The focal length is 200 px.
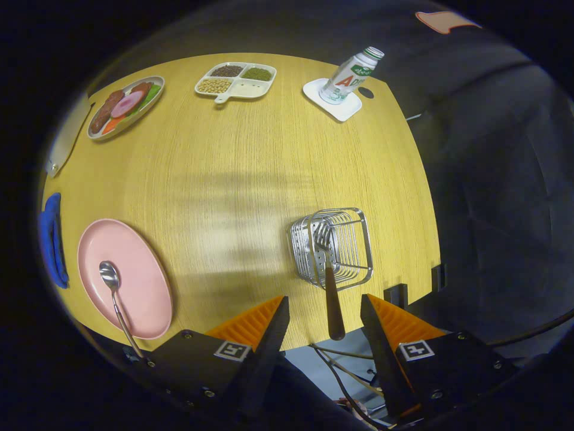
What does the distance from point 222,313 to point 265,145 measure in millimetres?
322

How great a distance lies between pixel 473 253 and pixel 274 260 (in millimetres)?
799

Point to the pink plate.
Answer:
(139, 264)

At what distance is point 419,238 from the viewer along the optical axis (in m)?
0.390

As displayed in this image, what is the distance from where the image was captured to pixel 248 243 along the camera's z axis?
0.288 metres

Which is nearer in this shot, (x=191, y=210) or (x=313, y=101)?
(x=191, y=210)

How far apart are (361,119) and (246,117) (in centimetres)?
27.8

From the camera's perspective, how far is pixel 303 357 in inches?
36.14

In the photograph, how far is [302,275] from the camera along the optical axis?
275 mm

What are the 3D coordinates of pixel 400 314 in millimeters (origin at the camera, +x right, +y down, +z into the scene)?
(68, 73, 93)

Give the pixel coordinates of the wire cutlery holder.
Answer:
(335, 247)

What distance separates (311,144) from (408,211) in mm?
281

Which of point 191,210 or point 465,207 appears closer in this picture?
point 191,210

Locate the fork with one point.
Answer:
[330,281]

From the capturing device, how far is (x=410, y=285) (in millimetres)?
356

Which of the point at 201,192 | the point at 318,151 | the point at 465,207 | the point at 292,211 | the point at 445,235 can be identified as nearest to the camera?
the point at 201,192

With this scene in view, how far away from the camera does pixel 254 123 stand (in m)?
0.329

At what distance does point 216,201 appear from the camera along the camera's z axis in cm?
28.7

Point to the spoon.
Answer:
(113, 294)

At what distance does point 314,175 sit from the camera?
0.342 m

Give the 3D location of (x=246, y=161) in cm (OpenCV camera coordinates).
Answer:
(-7.1, -10.1, 31.2)
